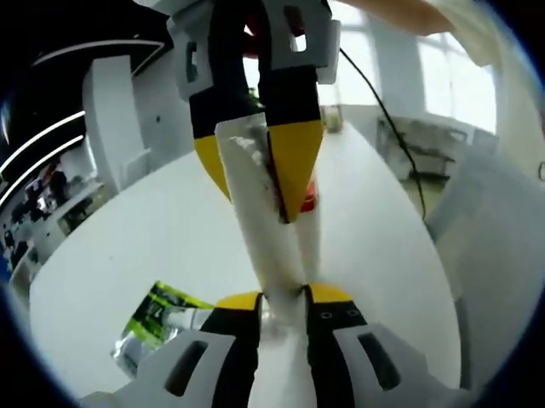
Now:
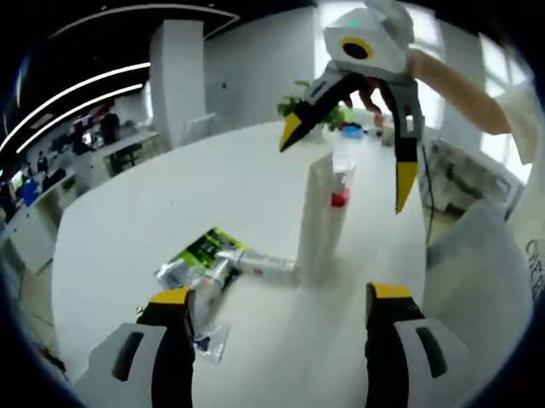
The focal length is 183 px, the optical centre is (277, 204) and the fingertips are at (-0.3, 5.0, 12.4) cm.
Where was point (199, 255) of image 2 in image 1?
[148, 323]
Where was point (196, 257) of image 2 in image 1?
[145, 327]
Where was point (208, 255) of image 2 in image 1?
[156, 322]
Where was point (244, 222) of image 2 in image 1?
[191, 266]
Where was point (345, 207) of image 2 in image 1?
[316, 209]
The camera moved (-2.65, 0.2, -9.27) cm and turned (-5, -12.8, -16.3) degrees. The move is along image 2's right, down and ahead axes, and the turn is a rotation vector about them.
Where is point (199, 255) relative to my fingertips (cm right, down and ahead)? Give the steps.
Same point in image 1: (148, 323)
Lens distortion: too large to triangulate
Estimated depth ≈ 29.2 cm
Right of the camera ≈ -13.6 cm
Down from the camera ≈ 9.0 cm
Offset = (right, down, depth) - fingertips = (-13.6, 9.0, 29.2) - (-0.3, 5.0, 12.4) = (-13.3, 4.0, 16.8) cm
Is that point where the fingertips would close? no
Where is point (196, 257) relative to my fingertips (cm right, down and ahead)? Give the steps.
Same point in image 1: (145, 327)
Lens distortion: too large to triangulate
Estimated depth ≈ 28.8 cm
Right of the camera ≈ -14.1 cm
Down from the camera ≈ 9.3 cm
Offset = (right, down, depth) - fingertips = (-14.1, 9.3, 28.8) - (-0.3, 5.0, 12.4) = (-13.8, 4.3, 16.4) cm
Is that point where the fingertips would close? no
